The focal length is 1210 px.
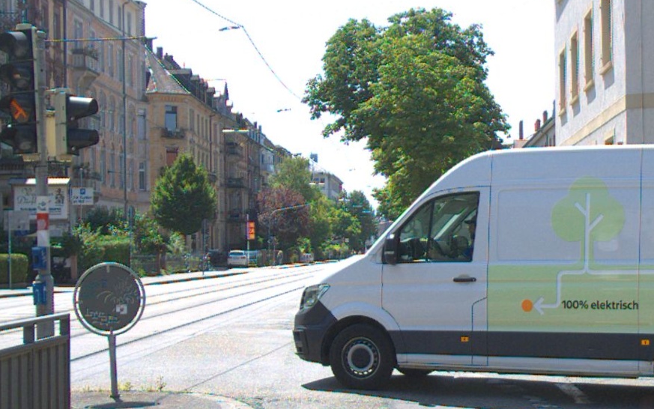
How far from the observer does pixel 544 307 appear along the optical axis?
40.4ft

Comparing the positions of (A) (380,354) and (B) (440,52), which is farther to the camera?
(B) (440,52)

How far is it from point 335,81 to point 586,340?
49.3 meters

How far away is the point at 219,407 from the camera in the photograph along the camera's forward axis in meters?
11.5

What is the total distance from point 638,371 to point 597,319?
64 cm

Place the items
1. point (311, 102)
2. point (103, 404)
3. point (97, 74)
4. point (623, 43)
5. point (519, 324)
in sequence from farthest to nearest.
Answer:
1. point (97, 74)
2. point (311, 102)
3. point (623, 43)
4. point (519, 324)
5. point (103, 404)

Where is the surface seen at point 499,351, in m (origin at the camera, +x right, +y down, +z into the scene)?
(1.79, 1.46, 12.45)

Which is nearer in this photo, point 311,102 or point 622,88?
point 622,88

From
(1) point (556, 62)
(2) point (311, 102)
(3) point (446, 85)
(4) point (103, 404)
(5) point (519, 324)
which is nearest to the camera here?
(4) point (103, 404)

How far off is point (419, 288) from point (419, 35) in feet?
135

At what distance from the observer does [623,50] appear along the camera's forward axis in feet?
76.0

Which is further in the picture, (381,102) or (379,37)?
(379,37)

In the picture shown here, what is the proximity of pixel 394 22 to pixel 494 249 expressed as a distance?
170 feet

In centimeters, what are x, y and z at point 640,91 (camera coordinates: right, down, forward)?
(600, -207, 2291)

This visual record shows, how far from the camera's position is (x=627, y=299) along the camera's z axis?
11918mm

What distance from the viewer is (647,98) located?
2284 cm

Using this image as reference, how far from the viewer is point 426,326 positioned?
42.1 ft

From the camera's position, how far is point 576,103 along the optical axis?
30112 mm

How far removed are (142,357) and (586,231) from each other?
301 inches

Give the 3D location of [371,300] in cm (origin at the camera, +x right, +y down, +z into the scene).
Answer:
(49, 99, 1310)

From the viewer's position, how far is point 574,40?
3109cm

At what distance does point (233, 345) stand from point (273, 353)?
1.40 m

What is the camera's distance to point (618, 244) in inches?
473
